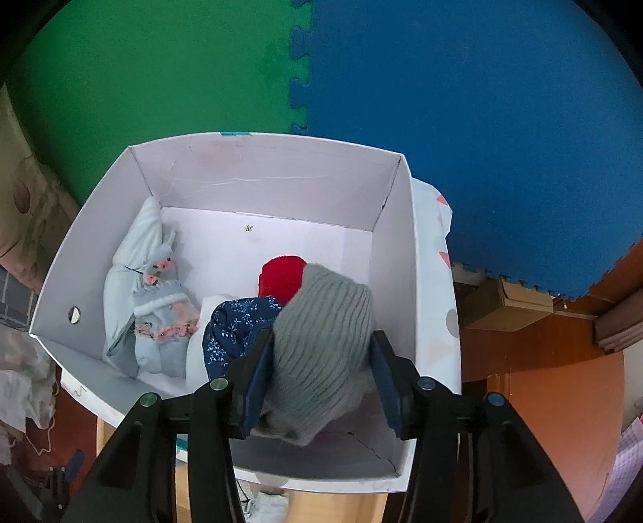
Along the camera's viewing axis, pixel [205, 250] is 10.3 inches out.
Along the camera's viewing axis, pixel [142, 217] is 8.5 inches out.
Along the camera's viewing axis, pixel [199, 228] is 10.8 inches out.
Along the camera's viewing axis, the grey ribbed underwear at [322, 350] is 3.9 inches out.
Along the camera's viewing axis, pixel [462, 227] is 16.7 inches out.
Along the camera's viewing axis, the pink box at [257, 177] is 9.2 inches out.
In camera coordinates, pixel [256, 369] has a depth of 3.3 inches.
